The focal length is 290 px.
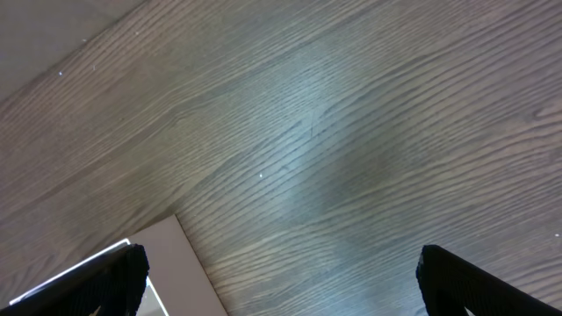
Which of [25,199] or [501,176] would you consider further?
[25,199]

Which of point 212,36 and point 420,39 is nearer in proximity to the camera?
point 420,39

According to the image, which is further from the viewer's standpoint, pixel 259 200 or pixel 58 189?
pixel 58 189

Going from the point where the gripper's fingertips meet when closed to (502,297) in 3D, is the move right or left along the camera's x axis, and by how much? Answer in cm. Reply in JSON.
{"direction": "right", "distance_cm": 4.8}

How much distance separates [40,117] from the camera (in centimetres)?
44.4

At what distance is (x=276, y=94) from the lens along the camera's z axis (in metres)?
0.38

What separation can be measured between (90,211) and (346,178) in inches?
15.37

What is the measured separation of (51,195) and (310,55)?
453 mm

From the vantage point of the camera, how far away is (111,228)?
0.43 m

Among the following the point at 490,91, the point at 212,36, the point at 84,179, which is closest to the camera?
the point at 490,91

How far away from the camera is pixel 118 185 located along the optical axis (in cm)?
42.6

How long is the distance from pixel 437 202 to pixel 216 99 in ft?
1.03

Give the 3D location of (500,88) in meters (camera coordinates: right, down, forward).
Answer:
(0.260, -0.080, 0.329)

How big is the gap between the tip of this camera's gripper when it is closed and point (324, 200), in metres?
0.29

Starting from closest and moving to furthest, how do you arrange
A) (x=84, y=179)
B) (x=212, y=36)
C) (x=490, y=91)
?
(x=490, y=91), (x=212, y=36), (x=84, y=179)

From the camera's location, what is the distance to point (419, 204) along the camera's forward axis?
354 mm

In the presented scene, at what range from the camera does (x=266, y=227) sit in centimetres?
39.0

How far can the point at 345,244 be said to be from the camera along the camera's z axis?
373mm

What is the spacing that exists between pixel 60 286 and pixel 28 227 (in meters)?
0.54

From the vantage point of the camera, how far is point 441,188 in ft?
1.14

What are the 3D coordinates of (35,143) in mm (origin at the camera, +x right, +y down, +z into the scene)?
(-386, -21, 448)

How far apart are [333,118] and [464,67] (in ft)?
0.54

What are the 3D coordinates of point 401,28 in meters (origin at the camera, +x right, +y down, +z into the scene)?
(0.150, -0.156, 0.345)

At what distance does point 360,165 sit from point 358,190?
3.3 centimetres

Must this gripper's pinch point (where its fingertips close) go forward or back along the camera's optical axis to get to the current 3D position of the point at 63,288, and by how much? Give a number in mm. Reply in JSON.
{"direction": "back", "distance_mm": 31}

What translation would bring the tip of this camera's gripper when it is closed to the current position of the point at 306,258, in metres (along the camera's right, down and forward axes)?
(0.037, 0.102, 0.288)

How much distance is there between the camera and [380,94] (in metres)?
0.35
